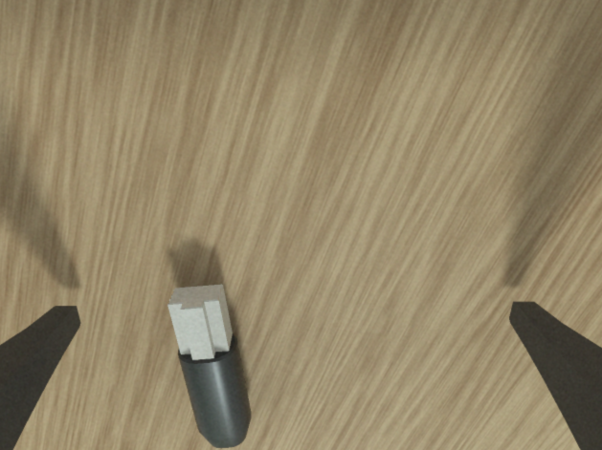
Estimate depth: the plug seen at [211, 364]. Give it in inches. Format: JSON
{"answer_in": 4.3}

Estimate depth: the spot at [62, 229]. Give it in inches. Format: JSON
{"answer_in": 4.2}

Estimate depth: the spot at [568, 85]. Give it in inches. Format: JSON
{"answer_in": 3.7}

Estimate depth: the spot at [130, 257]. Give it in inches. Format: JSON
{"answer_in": 4.4}

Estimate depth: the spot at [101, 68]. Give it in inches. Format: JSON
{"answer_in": 3.6}

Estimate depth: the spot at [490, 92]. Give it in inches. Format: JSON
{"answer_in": 3.7}

